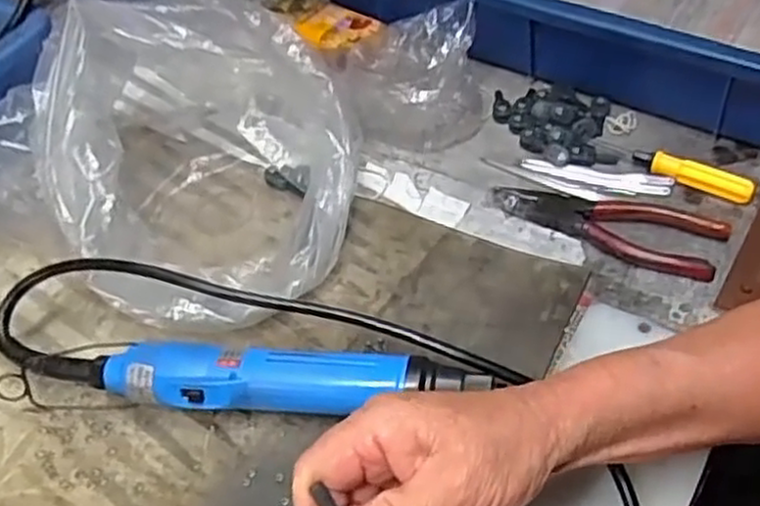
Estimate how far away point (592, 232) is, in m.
0.484
